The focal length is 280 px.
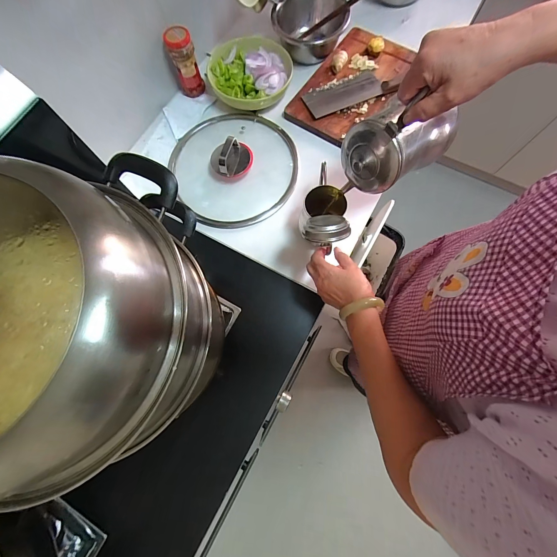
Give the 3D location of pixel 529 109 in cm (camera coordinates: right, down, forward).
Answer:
(107.5, -72.2, 119.2)

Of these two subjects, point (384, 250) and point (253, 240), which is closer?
point (253, 240)

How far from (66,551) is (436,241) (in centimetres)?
82.0

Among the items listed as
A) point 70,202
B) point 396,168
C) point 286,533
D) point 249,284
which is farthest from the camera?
point 286,533

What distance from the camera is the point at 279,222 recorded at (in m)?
0.617

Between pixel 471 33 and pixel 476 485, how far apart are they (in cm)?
39.9

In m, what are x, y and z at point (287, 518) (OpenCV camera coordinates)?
(0.038, 0.967, 1.125)

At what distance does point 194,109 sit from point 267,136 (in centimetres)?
19.8

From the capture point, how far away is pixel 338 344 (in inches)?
49.16

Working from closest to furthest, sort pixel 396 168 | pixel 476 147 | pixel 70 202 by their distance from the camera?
pixel 70 202
pixel 396 168
pixel 476 147

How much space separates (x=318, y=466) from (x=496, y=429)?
49.83 inches

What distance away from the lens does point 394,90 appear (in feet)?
2.217

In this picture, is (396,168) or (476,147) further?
(476,147)

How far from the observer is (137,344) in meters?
0.271

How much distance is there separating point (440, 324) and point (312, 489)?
1268 mm

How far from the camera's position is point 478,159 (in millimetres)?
1430

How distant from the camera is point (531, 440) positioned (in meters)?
0.161

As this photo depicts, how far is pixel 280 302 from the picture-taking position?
0.573 m

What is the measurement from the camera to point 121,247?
0.882 feet

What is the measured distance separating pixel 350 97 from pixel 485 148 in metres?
1.083

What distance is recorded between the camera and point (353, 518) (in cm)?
115.0

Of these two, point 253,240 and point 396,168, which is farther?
point 253,240

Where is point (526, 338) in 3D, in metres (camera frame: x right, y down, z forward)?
(0.158, 0.038, 0.177)
